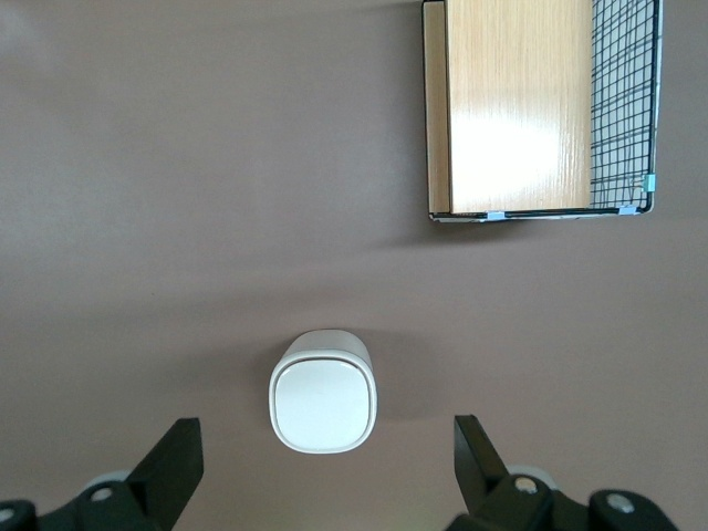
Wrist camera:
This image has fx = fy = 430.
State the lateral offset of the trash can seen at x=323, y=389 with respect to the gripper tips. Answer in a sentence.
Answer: Measured sideways from the fingers, the position of the trash can seen at x=323, y=389 is 1.4in to the left.
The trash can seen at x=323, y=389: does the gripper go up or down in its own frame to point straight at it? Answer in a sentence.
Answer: To aim directly at the trash can seen at x=323, y=389, the end effector must shift, in its own frame, down.
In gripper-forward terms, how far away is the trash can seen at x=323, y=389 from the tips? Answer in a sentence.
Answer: To be level with the trash can seen at x=323, y=389, the gripper must still advance 13.9in.
